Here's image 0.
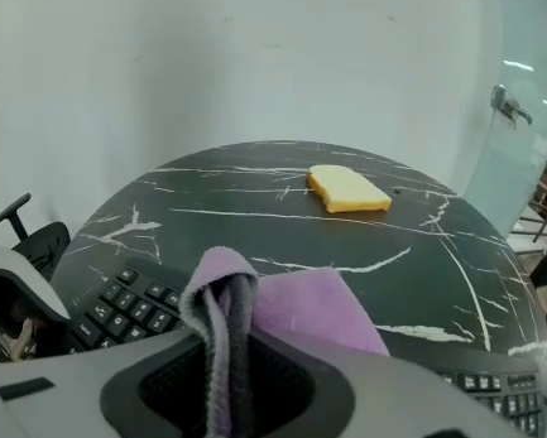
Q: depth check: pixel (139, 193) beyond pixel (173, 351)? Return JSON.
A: {"answer": true}
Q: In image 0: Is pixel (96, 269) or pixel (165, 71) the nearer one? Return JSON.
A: {"answer": "pixel (96, 269)"}
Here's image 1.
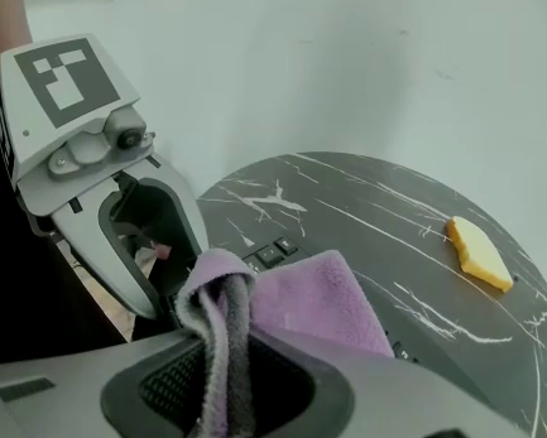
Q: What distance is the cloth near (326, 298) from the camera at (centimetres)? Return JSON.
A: {"answer_cm": 11.5}
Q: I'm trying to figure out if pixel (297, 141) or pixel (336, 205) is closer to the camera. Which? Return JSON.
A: {"answer": "pixel (336, 205)"}
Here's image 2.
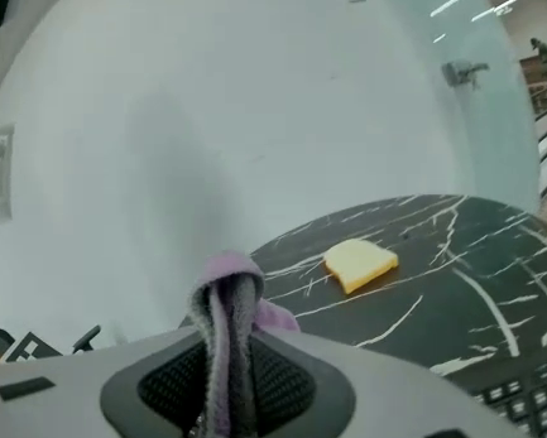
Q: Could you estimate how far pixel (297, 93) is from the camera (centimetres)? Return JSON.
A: {"answer_cm": 59.7}
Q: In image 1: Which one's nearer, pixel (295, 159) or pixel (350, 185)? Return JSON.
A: {"answer": "pixel (350, 185)"}
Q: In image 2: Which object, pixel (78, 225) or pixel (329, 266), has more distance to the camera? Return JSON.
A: {"answer": "pixel (78, 225)"}
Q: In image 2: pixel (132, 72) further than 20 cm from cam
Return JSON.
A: {"answer": true}
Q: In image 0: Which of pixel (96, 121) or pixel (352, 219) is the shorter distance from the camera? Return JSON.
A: {"answer": "pixel (352, 219)"}
